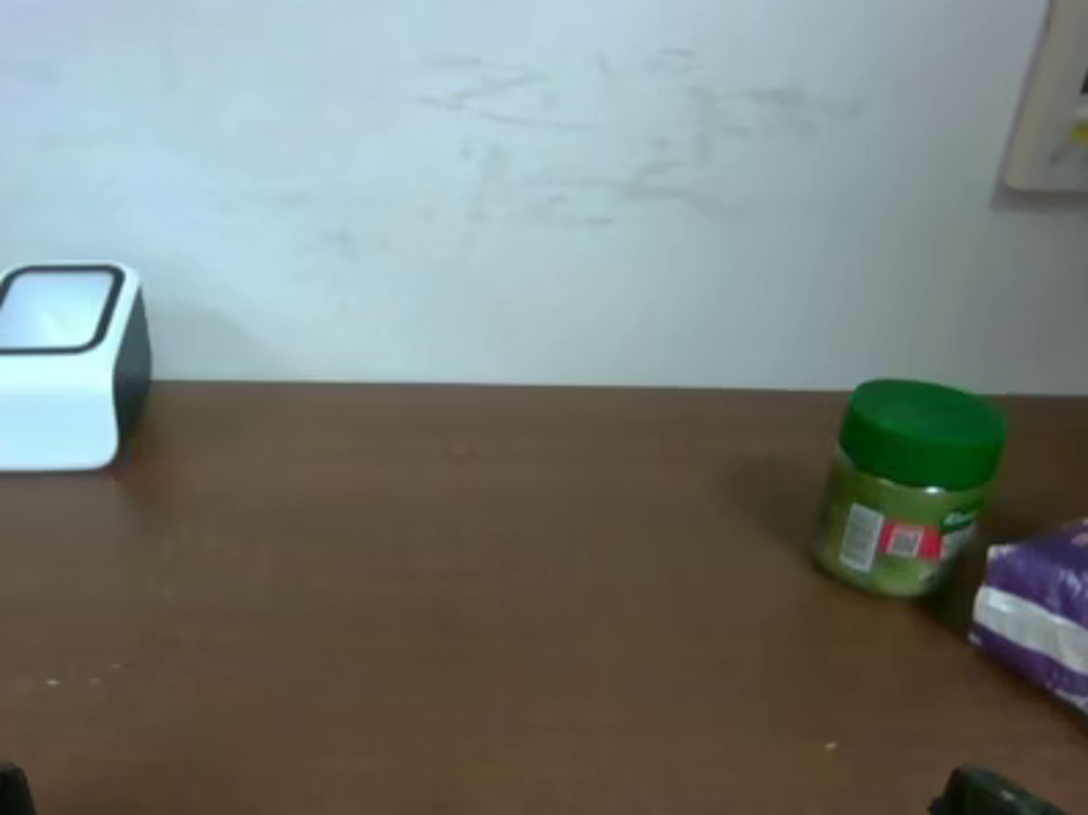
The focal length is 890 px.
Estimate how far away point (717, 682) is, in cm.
36.5
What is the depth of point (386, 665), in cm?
37.0
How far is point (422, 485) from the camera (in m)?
0.50
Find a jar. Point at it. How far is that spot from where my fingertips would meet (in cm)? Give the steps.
Where the fingertips would meet: pixel (471, 814), depth ≈ 9.5 cm
Jar: pixel (922, 433), depth ≈ 37.4 cm
Forward = object depth - fingertip depth = 37.4 - 9.5 = 27.9 cm
Right of the fingertips ≈ 19.0 cm
Down from the fingertips ≈ -5.8 cm
Distance = √(forward² + right² + down²) = √(27.9² + 19.0² + (-5.8)²) = 34.2 cm
